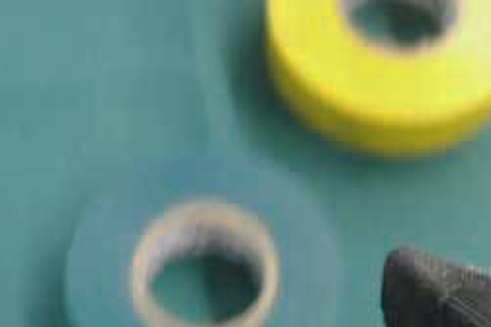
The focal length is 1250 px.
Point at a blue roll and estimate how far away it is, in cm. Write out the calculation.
Position in the image: (210, 204)
Endpoints: (65, 286), (339, 286)
Apparent size = 339 - 65 = 274 px
True size ~ 6.9 cm
Depth = focal length * true size / apparent size = 1250 * 6.9 / 274 = 31.5 cm
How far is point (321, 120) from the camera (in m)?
0.349
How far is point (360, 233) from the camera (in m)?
0.339
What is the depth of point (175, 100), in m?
0.358
